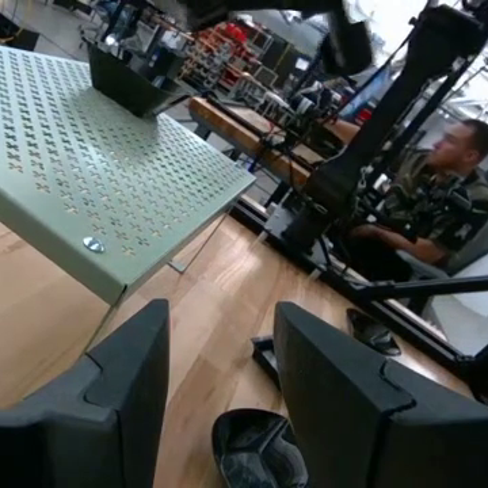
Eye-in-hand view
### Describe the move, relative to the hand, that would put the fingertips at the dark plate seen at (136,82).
Left 5.8 cm, then up 6.1 cm, then forward 30.7 cm.

